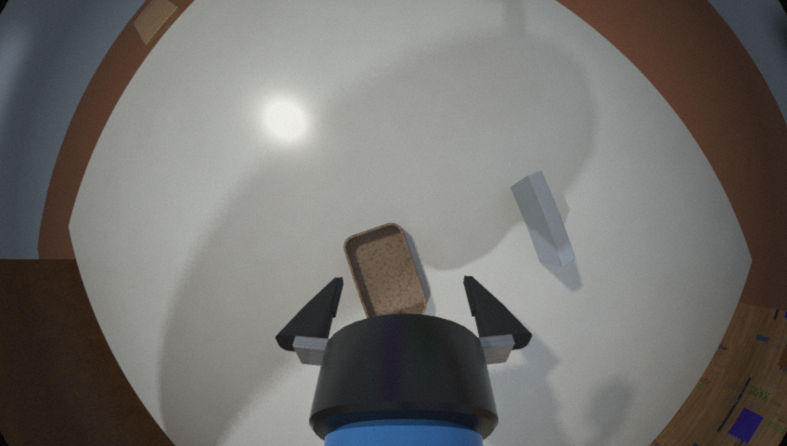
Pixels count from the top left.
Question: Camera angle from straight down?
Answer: 8 degrees

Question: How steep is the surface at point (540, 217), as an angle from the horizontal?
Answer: 89 degrees

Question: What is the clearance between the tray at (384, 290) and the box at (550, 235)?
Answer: 8.2 cm

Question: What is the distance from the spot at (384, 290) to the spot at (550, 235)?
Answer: 11.5 cm

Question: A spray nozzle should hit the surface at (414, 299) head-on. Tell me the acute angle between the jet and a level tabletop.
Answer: 90 degrees

